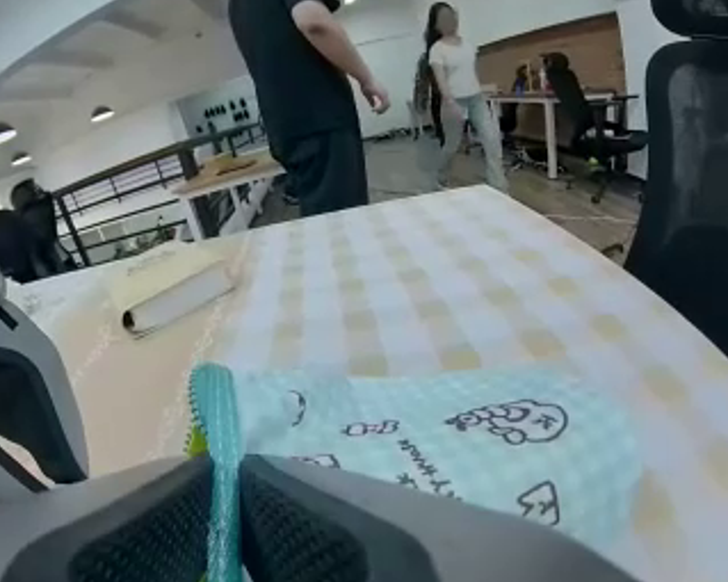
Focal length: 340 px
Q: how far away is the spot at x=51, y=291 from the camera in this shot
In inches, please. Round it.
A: approximately 22 in
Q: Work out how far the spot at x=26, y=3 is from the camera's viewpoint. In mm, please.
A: approximately 1347 mm
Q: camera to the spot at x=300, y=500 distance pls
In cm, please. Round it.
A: approximately 8 cm
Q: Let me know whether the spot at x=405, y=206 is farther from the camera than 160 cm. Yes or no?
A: no
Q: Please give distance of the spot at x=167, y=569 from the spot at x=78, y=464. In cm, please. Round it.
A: approximately 12 cm
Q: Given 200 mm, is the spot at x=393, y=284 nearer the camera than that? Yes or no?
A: no
